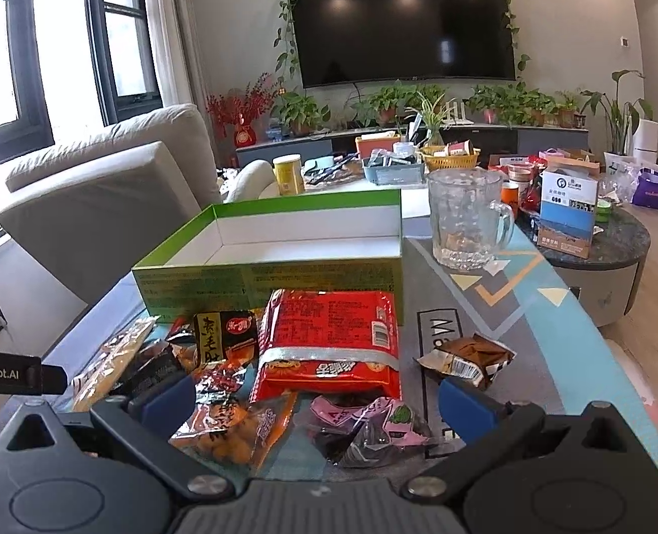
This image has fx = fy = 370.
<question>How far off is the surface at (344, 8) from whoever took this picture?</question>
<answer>I'd say 216.3 centimeters.</answer>
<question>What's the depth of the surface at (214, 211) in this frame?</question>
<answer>Around 53.6 centimeters.</answer>
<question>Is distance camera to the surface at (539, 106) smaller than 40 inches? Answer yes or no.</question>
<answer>No</answer>
